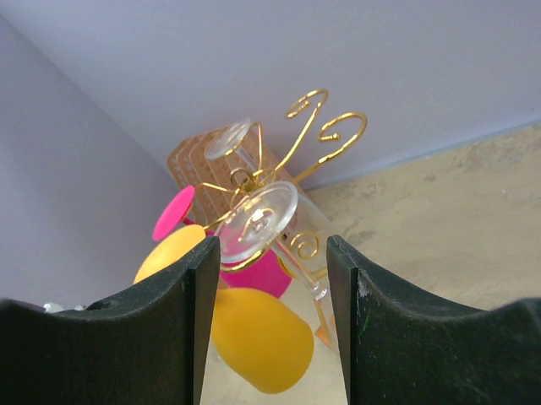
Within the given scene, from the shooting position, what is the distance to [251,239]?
0.689ft

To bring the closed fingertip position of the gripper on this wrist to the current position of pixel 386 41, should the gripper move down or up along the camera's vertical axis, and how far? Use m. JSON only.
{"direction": "up", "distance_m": 0.308}

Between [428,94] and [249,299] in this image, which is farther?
[428,94]

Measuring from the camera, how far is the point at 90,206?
0.875 metres

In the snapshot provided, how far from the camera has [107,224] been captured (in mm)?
899

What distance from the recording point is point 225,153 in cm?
39.2

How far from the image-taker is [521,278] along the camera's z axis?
42.1 cm

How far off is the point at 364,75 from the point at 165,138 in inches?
23.12

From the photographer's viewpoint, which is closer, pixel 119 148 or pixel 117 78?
pixel 117 78

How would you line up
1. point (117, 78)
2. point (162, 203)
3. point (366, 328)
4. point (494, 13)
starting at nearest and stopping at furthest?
point (366, 328) < point (494, 13) < point (117, 78) < point (162, 203)

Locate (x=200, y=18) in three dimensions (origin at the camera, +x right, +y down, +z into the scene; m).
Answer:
(-0.150, -0.376, 0.653)

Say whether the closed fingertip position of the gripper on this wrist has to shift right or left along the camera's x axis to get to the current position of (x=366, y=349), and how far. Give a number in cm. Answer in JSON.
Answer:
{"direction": "right", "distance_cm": 2.5}

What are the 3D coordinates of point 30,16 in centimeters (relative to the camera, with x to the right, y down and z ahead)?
(-58.0, -45.1, 77.7)

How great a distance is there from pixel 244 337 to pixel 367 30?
546mm

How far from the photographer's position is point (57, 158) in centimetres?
83.8

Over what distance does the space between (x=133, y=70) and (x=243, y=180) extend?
2.149 feet

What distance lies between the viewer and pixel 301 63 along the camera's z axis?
2.167 ft

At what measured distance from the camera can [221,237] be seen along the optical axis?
23.1 centimetres

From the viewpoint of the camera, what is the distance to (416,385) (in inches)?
2.44

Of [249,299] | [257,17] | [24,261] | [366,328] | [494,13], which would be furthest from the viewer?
[24,261]

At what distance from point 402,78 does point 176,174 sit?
24.19 inches

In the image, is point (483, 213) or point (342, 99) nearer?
point (483, 213)

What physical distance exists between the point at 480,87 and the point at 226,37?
19.24 inches

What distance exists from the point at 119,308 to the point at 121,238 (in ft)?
3.086

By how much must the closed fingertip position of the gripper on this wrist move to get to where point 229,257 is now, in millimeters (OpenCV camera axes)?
(-28, 16, 60)

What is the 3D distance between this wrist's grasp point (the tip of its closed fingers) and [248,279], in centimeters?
26.4

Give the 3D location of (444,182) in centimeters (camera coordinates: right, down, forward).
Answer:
(31.0, -4.5, 60.8)
